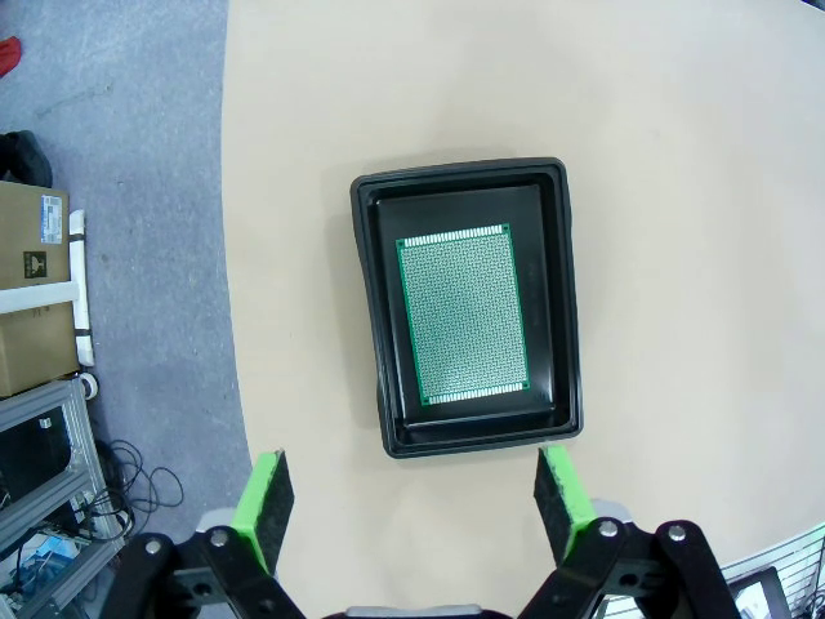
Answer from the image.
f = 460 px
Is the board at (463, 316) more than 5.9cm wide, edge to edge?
Yes

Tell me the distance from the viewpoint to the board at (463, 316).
324mm

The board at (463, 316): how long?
119mm

